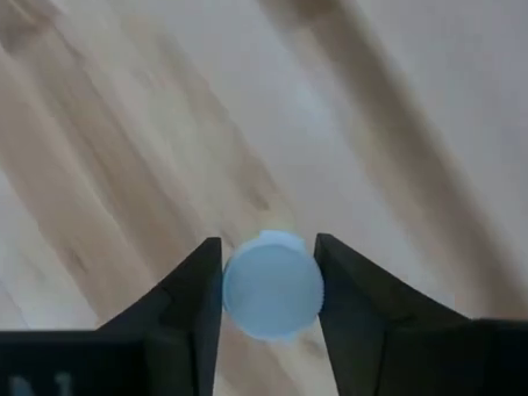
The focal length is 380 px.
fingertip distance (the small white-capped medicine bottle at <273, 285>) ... 0.7 inches
